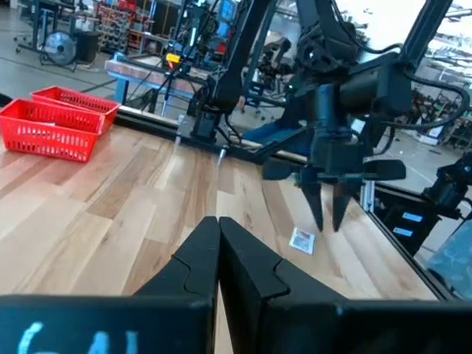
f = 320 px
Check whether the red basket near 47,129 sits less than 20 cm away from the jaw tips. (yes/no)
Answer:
no
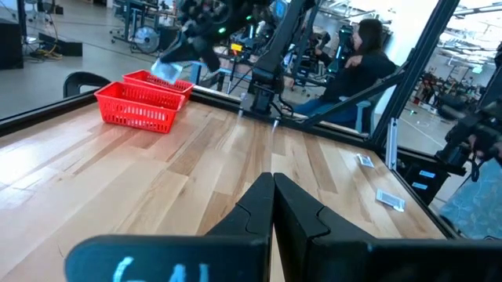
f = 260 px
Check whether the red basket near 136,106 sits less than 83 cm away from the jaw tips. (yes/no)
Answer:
yes
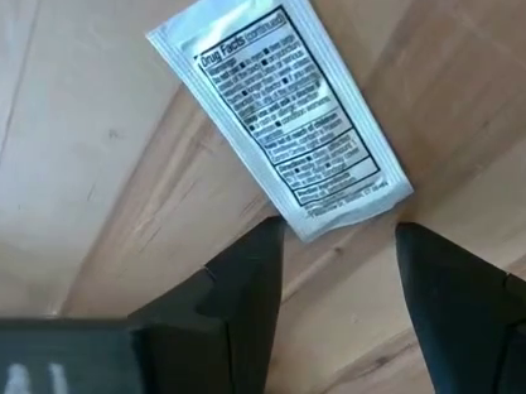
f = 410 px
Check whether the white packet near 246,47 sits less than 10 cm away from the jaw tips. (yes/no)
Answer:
yes
